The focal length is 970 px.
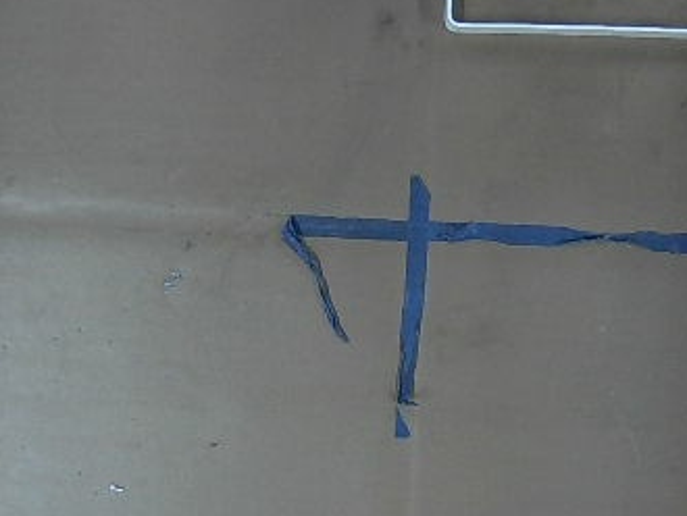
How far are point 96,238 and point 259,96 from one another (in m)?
0.104

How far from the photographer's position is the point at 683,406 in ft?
1.558

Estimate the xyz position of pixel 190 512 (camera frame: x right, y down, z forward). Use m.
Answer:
(-0.076, 0.127, 0.475)

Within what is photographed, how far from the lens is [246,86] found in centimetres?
46.8

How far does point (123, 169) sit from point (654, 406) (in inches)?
11.17

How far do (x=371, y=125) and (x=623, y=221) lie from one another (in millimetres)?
130

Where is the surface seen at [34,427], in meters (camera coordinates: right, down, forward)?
(-0.152, 0.084, 0.473)

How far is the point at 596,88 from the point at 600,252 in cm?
7.9

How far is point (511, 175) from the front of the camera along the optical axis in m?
0.470

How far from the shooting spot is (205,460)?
474 millimetres

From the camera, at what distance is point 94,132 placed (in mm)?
468

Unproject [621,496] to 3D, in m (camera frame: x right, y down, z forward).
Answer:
(0.138, 0.118, 0.476)

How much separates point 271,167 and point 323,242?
0.044 meters

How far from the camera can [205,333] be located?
47.2 cm

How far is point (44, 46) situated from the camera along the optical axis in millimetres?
467

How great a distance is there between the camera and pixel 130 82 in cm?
46.8

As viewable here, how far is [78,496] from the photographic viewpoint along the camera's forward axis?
47.4cm

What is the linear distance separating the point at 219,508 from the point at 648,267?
0.242 meters
